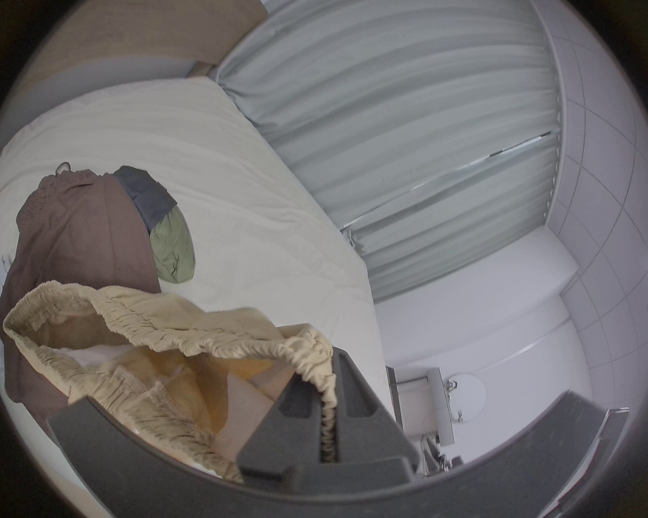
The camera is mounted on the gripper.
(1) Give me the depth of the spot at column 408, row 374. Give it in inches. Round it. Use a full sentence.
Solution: The z-distance from the camera to the spot at column 408, row 374 is 78 inches.
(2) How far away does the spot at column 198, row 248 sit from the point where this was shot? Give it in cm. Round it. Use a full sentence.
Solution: The depth of the spot at column 198, row 248 is 35 centimeters.
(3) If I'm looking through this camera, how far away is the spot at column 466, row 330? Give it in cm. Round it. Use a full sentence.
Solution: The camera is separated from the spot at column 466, row 330 by 170 centimeters.
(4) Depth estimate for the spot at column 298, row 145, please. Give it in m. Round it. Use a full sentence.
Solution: From where the picture was taken, the spot at column 298, row 145 is about 0.98 meters away.
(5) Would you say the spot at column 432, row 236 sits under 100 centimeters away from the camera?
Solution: nope
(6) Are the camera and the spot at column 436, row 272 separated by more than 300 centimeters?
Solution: nope
